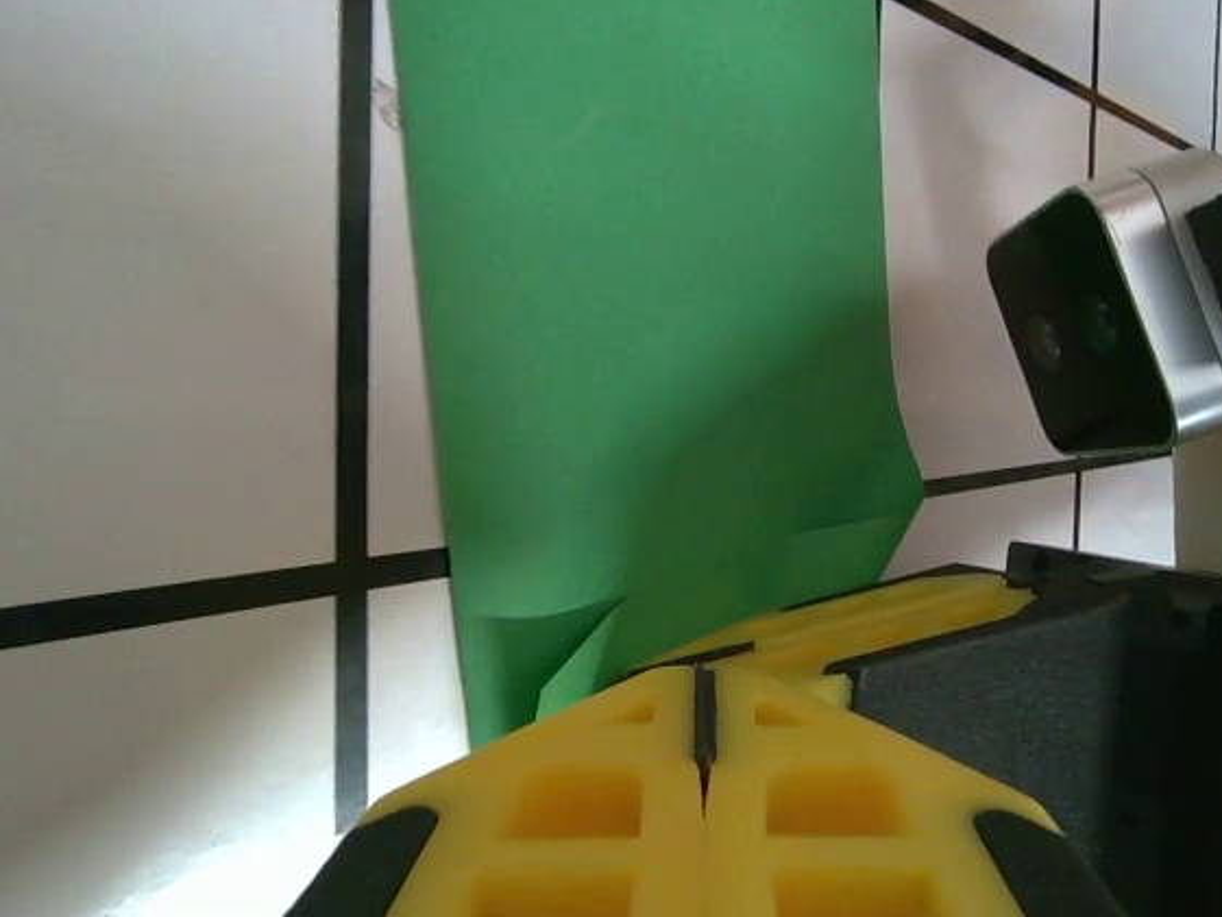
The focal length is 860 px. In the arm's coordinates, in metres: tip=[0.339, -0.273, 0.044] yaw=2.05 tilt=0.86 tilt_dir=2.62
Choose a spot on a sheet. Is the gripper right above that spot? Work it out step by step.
Sheet: at (654, 286)
Going straight down, the gripper lands at: (527, 640)
Gap right in the picture ≈ 0.023 m
Gap up in the picture ≈ 0.050 m
Picture right, in the arm's axes = (cos(yaw), sin(yaw)) = (cos(2.05), sin(2.05)) = (-0.461, 0.887)
Picture up, in the arm's axes = (-sin(yaw), cos(yaw)) = (-0.887, -0.461)
Move = gap right × picture right + gap up × picture up = 0.023 × (-0.461, 0.887) + 0.050 × (-0.887, -0.461) = (-0.055, -0.003) m
Target = tip + move = (0.339, -0.273) + (-0.055, -0.003) = (0.284, -0.276) m
Length of the move = √((-0.055)² + (-0.003)²) = 0.055 m
Lined up (within 0.02 m)? 0.055 ≥ 0.02, so no
